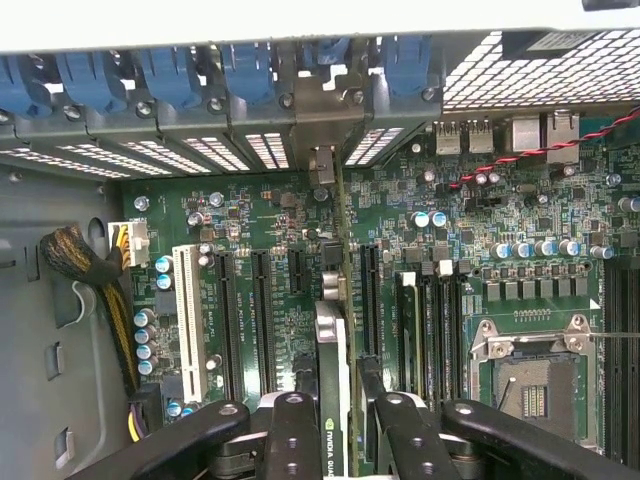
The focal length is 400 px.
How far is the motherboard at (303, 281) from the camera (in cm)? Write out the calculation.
Real span ≈ 27.6 cm
Edge pixels: (131, 273), (605, 296)
Span in pixels = √((605 − 131)² + (296 − 273)²) = 475 px
Distance from the camera = focal length × real span / span in pixels = 400 × 27.6 / 475 = 23.2 cm
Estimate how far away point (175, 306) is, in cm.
21.8
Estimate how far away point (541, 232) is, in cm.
22.7
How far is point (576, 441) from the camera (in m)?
0.234
